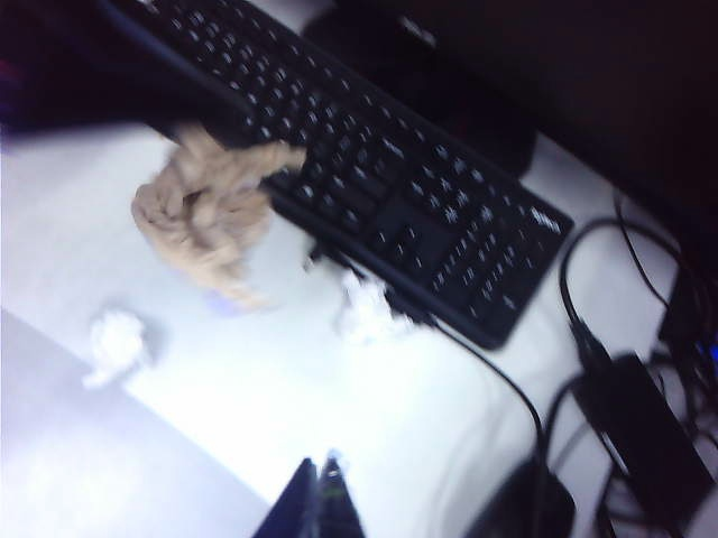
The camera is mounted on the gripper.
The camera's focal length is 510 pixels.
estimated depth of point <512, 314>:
43.9 centimeters.
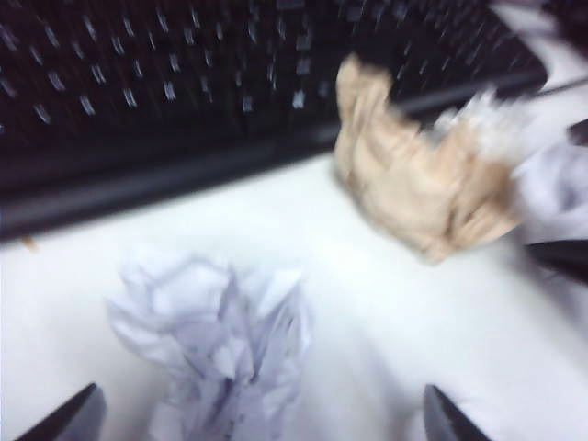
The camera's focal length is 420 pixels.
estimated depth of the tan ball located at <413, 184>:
18.5 centimeters.
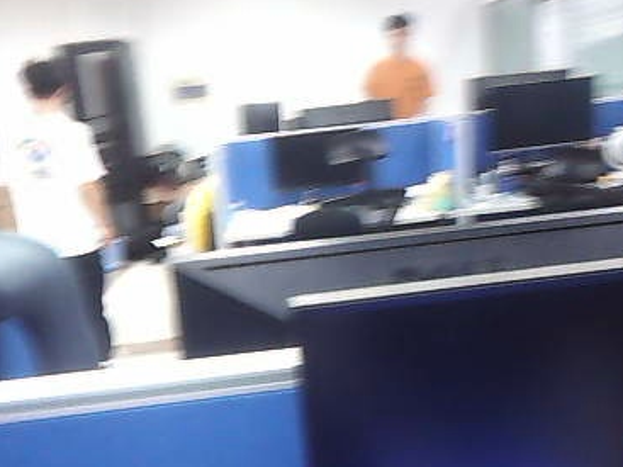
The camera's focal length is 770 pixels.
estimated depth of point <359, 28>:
570.1 centimeters.
